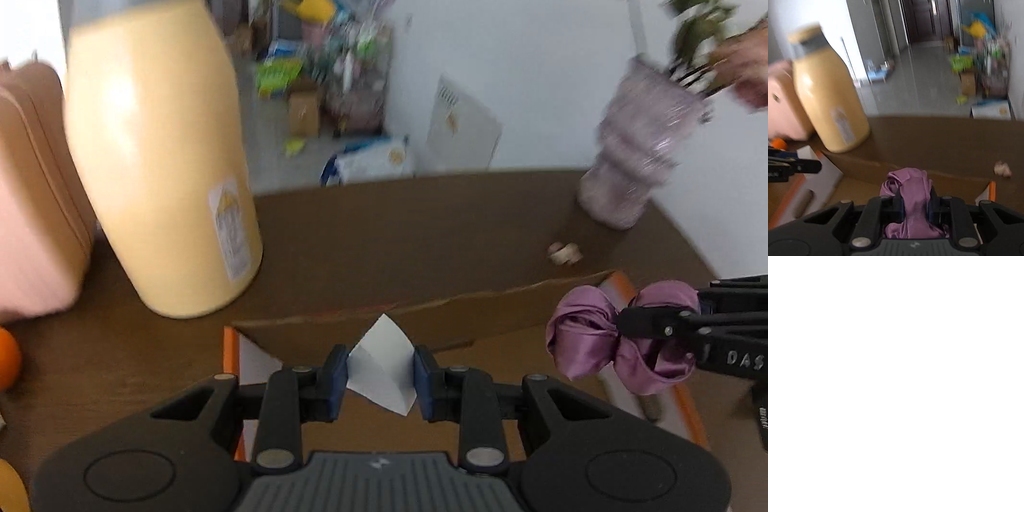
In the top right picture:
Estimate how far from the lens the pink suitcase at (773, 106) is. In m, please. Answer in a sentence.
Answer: Relative to the camera, the pink suitcase at (773, 106) sits at a depth of 0.456 meters.
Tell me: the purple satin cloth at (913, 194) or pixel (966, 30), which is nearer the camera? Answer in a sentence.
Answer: Of the purple satin cloth at (913, 194) and pixel (966, 30), nearest the camera position is the purple satin cloth at (913, 194).
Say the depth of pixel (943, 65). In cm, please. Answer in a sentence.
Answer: In camera coordinates, pixel (943, 65) has a depth of 281.7 centimeters.
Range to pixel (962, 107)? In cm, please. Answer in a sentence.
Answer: Pixel (962, 107) has a depth from the camera of 179.6 centimeters.
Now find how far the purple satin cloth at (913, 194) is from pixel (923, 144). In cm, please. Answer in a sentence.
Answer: The actual distance between pixel (923, 144) and the purple satin cloth at (913, 194) is close to 29.7 centimeters.
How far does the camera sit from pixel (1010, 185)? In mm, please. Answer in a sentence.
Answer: Measured from the camera, pixel (1010, 185) is 267 millimeters away.
